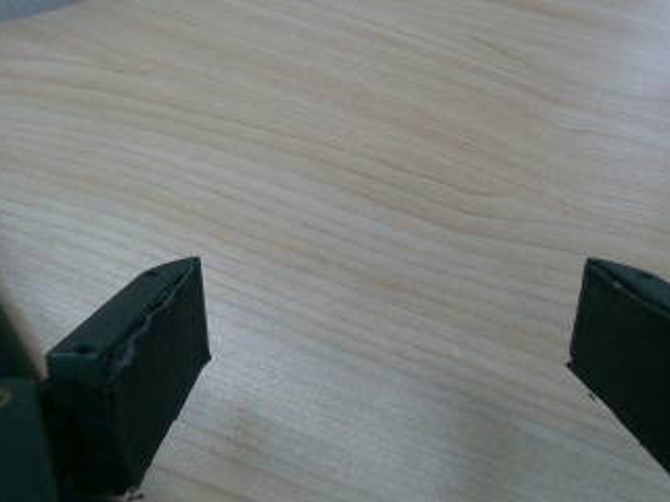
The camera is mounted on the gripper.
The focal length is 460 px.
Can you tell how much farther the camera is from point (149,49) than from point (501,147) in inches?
1.3 inches
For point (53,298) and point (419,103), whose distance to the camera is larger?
point (419,103)
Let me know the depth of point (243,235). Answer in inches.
6.0 inches
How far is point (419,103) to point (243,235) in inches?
3.7 inches
